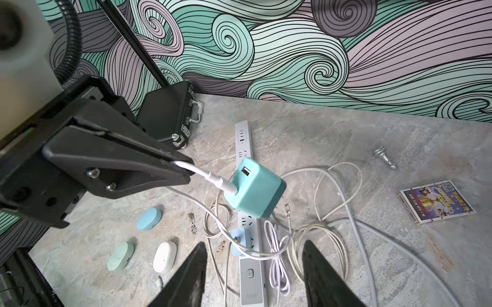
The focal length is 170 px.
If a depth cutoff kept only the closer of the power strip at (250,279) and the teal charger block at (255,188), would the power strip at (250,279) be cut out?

yes

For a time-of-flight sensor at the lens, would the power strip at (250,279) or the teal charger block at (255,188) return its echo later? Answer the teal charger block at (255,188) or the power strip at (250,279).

the power strip

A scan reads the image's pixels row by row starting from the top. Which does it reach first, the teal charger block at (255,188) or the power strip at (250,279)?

the teal charger block

